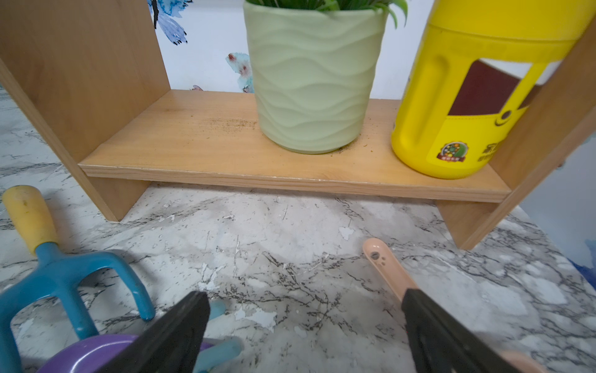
Prompt: In order to align with the glossy blue plastic rake, should the arm translate left or right?
Response: Left.

Prompt: Moving forward 11 centimetres along where it's aimed, does the hand stay short of the glossy blue plastic rake?
Response: No.

